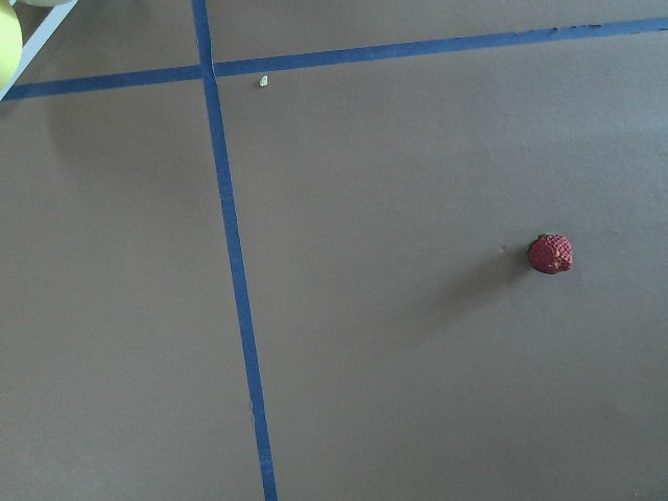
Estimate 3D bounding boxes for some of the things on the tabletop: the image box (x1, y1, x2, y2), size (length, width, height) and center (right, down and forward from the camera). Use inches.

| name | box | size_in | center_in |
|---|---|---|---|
| red raspberry | [527, 234, 573, 275] | [1.1, 1.0, 1.3] | [6.3, 0.1, 14.4] |

